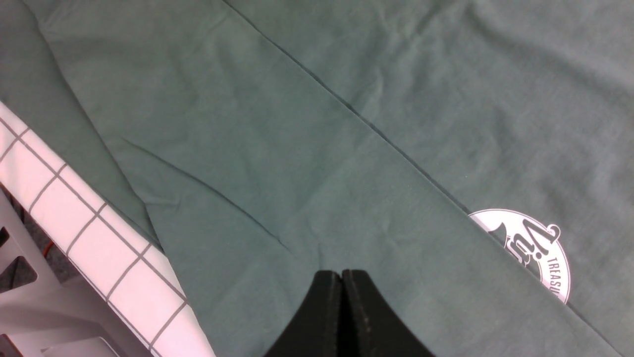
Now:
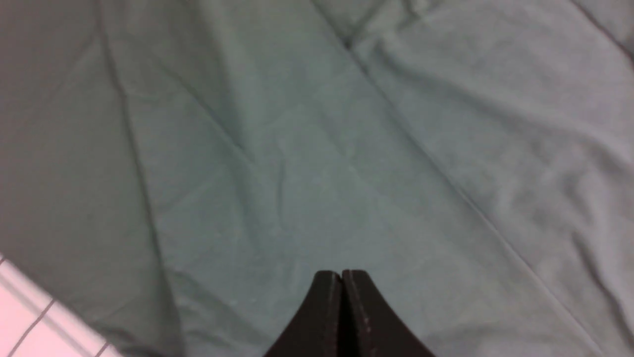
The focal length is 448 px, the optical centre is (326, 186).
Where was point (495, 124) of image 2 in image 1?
[595, 96]
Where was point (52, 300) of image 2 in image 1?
[148, 246]
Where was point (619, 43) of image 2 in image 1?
out of view
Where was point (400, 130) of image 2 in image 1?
[491, 99]
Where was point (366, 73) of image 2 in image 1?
[458, 39]
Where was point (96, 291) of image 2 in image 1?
[188, 240]
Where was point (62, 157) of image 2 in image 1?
[159, 114]
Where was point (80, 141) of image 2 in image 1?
[175, 99]
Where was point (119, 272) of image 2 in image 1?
[208, 225]
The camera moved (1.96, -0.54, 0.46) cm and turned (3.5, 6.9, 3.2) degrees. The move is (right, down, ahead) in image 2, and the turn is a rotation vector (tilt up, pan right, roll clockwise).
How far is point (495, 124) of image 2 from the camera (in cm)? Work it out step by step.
Match in image 1: (595, 96)
Lens distortion: small
Corrected for the turn = (595, 96) rotated by (-3.5, -6.9, -3.2) degrees = (520, 116)
Shift in x = 520 - 495 = 25 px
Pixels from centre = 520 - 326 = 194 px
Depth = (focal length * move right - pixels from centre * move ahead) / shift = (448 * 1.96 - 194 * 0.46) / 25 = (878.08 - 89.24) / 25 = 788.84 / 25 = 31.6 cm
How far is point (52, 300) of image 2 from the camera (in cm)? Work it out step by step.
Match in image 1: (148, 246)
Lens distortion: small
Corrected for the turn = (148, 246) rotated by (-3.5, -6.9, -3.2) degrees = (84, 291)
Shift in x = 84 - 52 = 32 px
Pixels from centre = 84 - 326 = -242 px
Depth = (focal length * move right - pixels from centre * move ahead) / shift = (448 * 1.96 - (-242) * 0.46) / 32 = (878.08 - (-111.32)) / 32 = 989.4 / 32 = 30.9 cm
